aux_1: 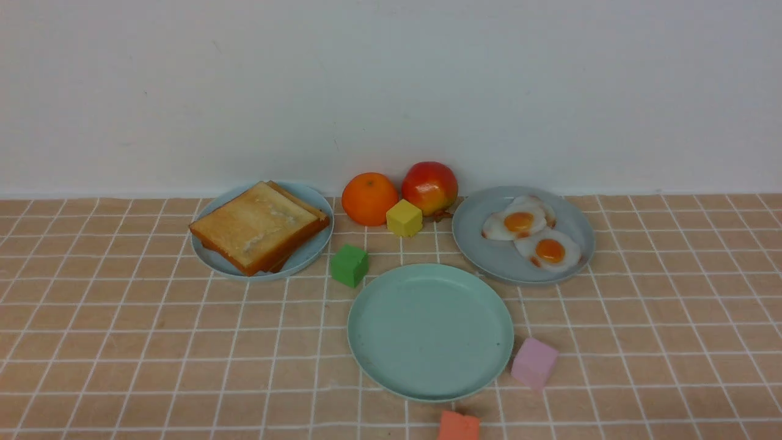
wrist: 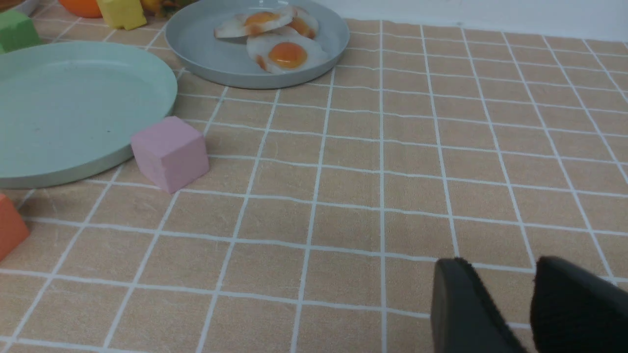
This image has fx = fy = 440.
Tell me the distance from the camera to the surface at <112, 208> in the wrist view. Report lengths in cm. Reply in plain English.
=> Maybe 29.7 centimetres.
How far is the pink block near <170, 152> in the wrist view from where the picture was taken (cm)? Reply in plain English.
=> I'd estimate 29.1 centimetres.
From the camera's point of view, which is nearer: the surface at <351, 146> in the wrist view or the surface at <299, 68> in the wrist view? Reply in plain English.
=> The surface at <351, 146> in the wrist view is nearer the lens.
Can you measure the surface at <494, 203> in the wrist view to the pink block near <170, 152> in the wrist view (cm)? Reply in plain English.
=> approx 22.7 centimetres
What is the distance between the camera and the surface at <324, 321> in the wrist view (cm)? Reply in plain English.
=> 24.5 centimetres from the camera.
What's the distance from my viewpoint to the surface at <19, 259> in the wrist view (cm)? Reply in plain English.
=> The camera is 26.4 centimetres from the surface at <19, 259> in the wrist view.
